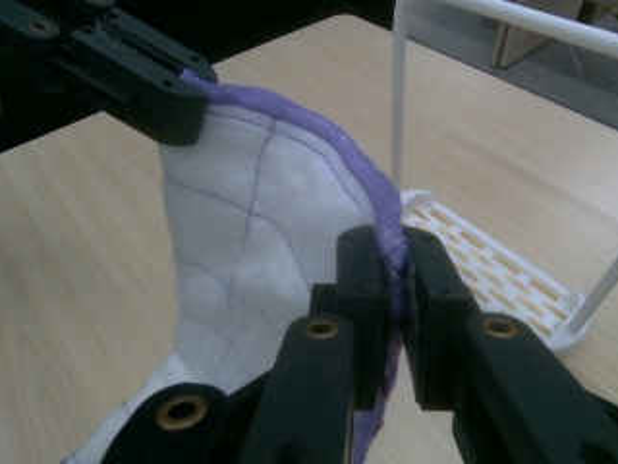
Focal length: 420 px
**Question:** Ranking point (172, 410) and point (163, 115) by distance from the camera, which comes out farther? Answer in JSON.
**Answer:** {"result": "point (163, 115)"}

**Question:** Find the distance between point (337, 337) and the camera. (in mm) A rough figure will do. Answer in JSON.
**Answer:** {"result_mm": 66}

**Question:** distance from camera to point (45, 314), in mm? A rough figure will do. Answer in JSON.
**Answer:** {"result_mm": 331}

